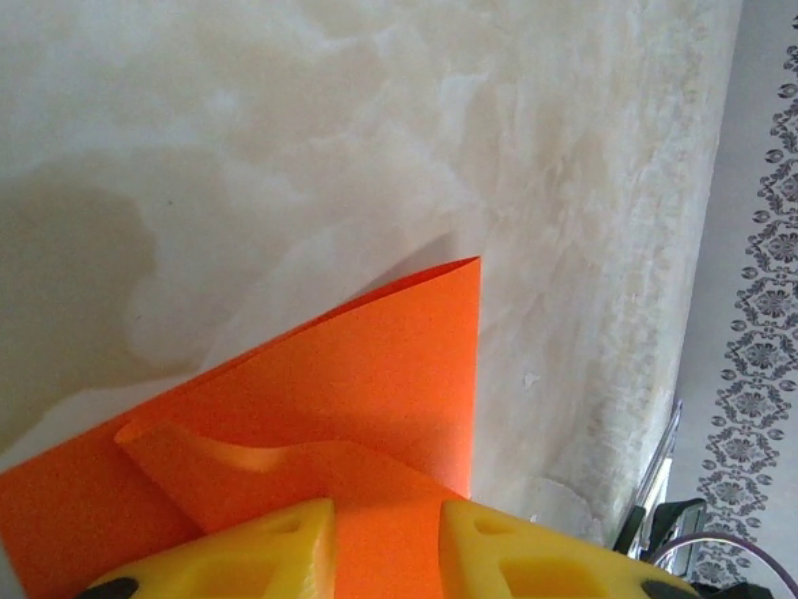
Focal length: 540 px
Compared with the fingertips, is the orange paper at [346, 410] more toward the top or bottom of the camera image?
top
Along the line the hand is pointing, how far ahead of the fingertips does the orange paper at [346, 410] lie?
15mm
